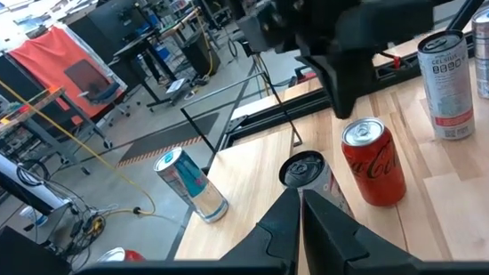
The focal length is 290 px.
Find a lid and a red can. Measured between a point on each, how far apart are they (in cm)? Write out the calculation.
Lid: at (363, 131), depth ≈ 36.7 cm
Red can: at (369, 147), depth ≈ 35.0 cm
Difference across the image ≈ 2.1 cm
Depth difference = 36.7 − 35.0 = 1.7 cm
Distance = √(difference across the image² + depth difference²) = √(2.1² + 1.7²) = 2.7 cm
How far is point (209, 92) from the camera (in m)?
4.04
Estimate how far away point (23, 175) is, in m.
2.80
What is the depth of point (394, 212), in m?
0.40
